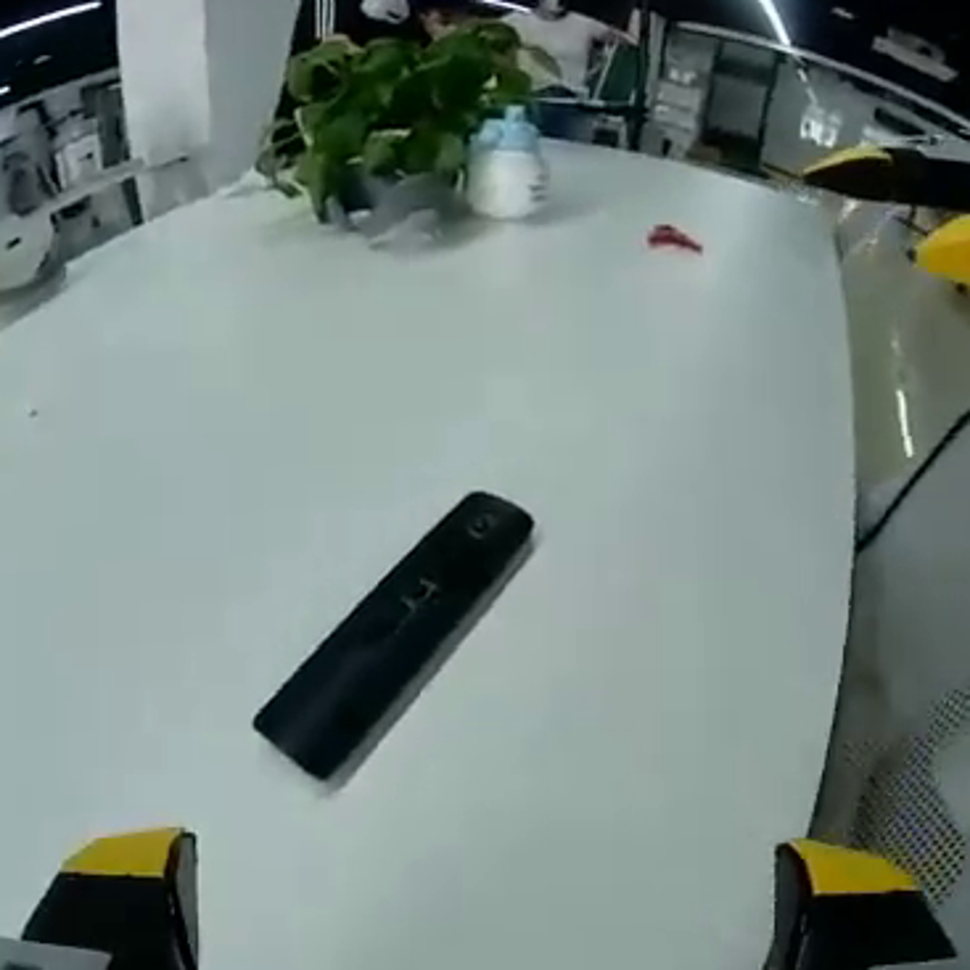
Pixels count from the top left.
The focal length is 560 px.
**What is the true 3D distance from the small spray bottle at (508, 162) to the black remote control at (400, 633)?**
Approx. 60.3 cm

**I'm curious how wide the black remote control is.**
Approx. 3.8 cm

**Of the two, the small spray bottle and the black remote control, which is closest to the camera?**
The black remote control

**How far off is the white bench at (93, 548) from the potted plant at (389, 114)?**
Approx. 55.9 cm

